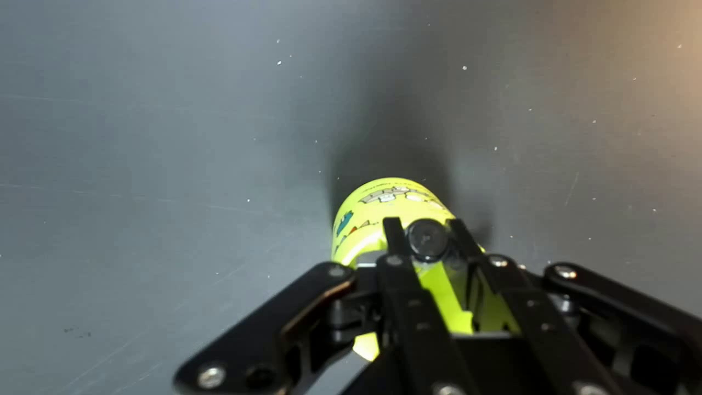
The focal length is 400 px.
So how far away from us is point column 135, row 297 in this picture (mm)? ~306 mm
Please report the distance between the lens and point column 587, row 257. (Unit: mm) ~317 mm
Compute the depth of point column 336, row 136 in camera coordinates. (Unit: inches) ~11.0 in
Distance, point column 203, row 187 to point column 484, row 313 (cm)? ~22.1 cm
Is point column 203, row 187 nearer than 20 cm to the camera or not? no
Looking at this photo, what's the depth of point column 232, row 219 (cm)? ~29.2 cm
